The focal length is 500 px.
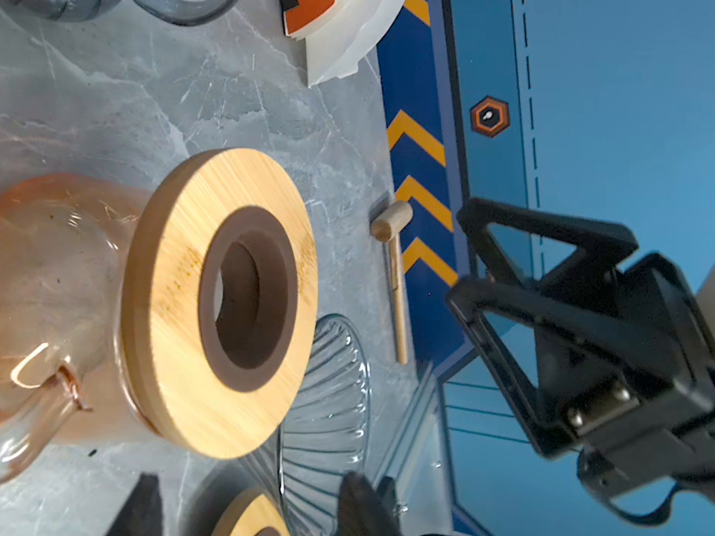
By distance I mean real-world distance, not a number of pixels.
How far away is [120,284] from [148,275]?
0.47 inches

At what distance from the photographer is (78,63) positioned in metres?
0.210

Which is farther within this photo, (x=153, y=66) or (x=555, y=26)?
(x=555, y=26)

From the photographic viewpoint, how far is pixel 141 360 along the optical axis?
13.3 centimetres

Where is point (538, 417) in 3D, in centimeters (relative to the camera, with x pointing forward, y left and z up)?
(24.0, -7.3, -5.8)

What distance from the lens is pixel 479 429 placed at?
0.805 meters

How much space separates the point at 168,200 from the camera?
0.449ft

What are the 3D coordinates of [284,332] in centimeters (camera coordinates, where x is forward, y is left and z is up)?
(19.4, 3.0, -2.3)

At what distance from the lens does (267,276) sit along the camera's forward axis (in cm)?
18.7

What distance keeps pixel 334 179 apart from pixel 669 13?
380mm

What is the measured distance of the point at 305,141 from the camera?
42.6 cm

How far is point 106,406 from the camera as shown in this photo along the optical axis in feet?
0.467

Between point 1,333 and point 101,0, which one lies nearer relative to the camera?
point 1,333

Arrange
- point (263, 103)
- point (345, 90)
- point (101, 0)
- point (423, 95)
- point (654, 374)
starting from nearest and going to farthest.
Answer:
1. point (101, 0)
2. point (654, 374)
3. point (263, 103)
4. point (345, 90)
5. point (423, 95)

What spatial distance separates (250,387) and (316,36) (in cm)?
31.0

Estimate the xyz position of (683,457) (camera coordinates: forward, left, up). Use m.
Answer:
(0.235, -0.123, -0.067)

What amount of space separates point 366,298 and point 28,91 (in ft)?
1.329

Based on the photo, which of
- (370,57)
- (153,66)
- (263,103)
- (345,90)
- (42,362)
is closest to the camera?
(42,362)

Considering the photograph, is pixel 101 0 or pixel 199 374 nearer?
pixel 199 374

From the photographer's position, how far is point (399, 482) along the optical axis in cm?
64.1

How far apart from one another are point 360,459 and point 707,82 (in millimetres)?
515

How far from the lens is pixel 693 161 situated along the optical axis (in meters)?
0.602
